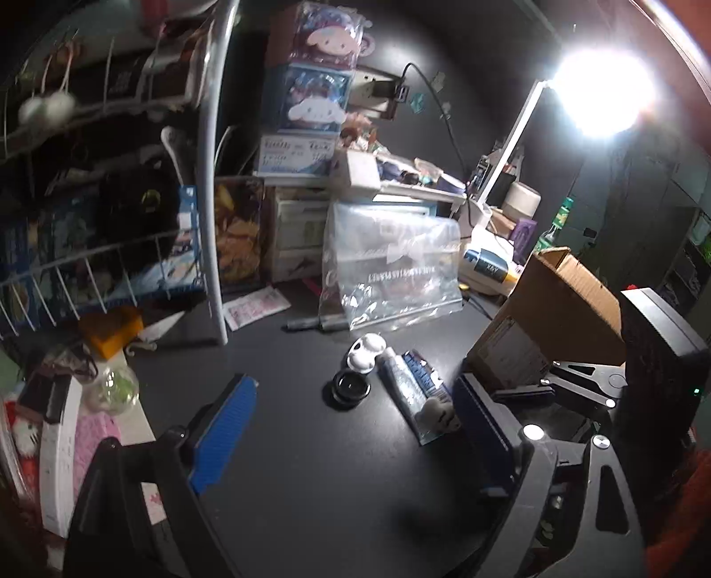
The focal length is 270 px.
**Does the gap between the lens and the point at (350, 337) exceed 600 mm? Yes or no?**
no

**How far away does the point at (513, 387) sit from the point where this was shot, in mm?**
280

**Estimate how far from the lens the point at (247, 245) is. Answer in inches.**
12.6

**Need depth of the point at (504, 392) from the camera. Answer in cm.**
17.6

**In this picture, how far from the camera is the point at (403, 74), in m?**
0.379

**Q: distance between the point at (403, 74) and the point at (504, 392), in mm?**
538

